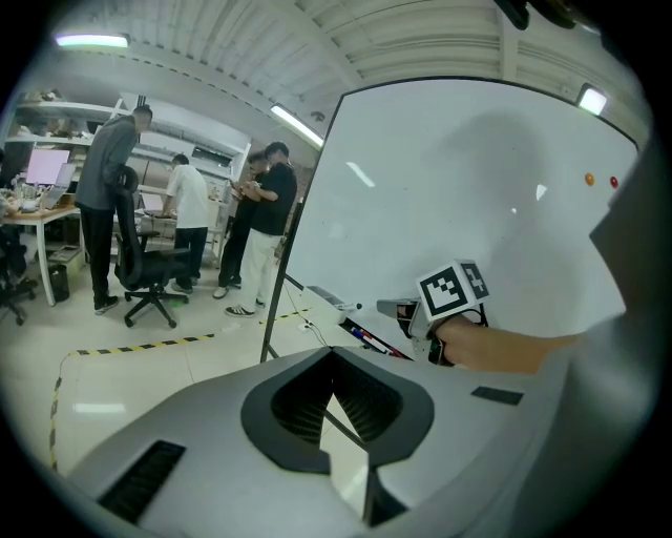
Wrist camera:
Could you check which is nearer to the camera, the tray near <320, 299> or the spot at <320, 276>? the tray near <320, 299>
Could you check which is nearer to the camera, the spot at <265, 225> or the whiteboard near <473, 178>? the whiteboard near <473, 178>
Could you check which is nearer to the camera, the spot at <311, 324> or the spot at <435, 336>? the spot at <435, 336>
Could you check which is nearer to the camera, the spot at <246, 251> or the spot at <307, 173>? the spot at <246, 251>
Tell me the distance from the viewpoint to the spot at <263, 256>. 1.40 meters
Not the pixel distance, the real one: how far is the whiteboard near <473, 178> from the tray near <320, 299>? 0.52 meters
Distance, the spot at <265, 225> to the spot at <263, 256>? 0.29 meters
